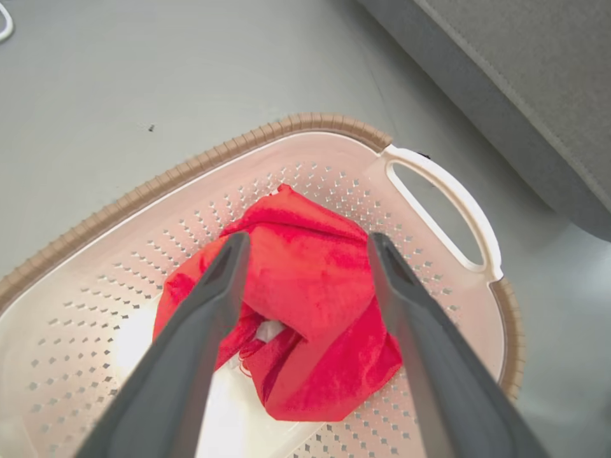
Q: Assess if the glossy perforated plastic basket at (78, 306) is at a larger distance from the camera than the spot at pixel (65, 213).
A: No.
